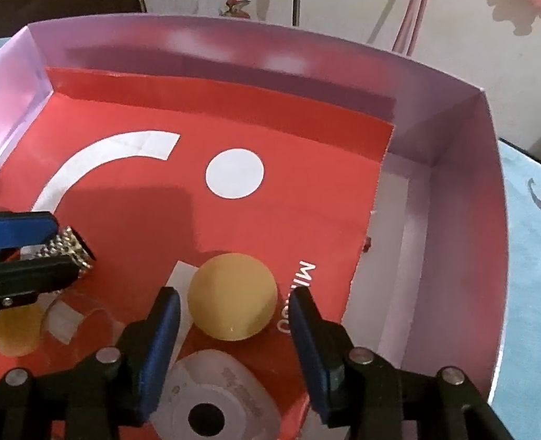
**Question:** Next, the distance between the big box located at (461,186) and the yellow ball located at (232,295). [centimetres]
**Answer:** ~11.3 cm.

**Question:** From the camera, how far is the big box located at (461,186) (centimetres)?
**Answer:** ~13.0 cm.

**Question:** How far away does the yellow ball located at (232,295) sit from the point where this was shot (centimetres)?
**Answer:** ~11.7 cm.

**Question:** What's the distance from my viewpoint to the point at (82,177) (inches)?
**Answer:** ~6.8 in.

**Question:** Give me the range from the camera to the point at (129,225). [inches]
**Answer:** ~6.3 in.

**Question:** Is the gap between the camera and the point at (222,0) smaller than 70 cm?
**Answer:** No.

